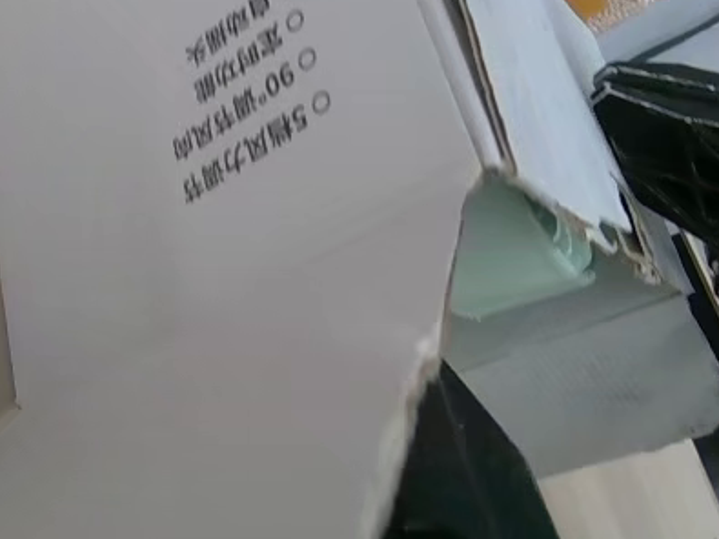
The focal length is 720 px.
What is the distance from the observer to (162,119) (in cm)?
9.8

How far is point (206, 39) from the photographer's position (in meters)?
0.10

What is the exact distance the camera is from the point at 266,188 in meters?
0.09

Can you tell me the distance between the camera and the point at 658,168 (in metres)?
0.17

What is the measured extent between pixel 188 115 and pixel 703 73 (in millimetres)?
130

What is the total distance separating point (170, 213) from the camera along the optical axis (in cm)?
9.5

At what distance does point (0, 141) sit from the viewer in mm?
120

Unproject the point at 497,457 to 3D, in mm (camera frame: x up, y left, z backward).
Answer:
(-18, -13, -72)

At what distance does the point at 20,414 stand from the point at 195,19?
2.45 inches

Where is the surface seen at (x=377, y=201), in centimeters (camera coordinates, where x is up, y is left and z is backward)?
(0.8, -0.2, -8.0)

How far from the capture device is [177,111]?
96 millimetres

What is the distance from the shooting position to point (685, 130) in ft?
0.53

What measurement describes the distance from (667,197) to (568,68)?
0.04 metres

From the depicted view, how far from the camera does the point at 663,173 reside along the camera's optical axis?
170mm

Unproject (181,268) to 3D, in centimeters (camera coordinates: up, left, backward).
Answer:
(0.0, 2.3, -9.3)

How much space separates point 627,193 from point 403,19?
101 millimetres
